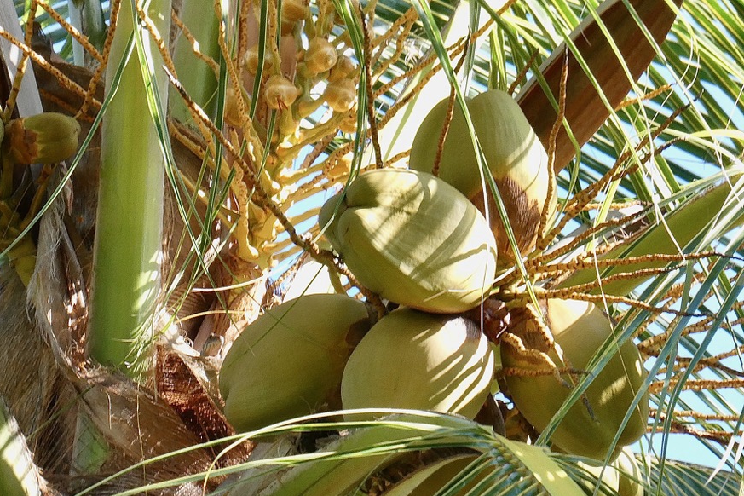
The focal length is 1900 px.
depth at the coconut at pixel (412, 239)	2.5 m
depth order the spot at (381, 250) vs the spot at (120, 167) - farther	the spot at (120, 167)
depth to the unripe coconut at pixel (499, 160)	2.6 m
the spot at (498, 471) distance to camera	2.3 m
the spot at (341, 475) z-depth	2.6 m
line length the spot at (381, 250) to the spot at (498, 471)	0.4 m
3D distance between the unripe coconut at pixel (499, 160) and the spot at (341, 475)	0.5 m
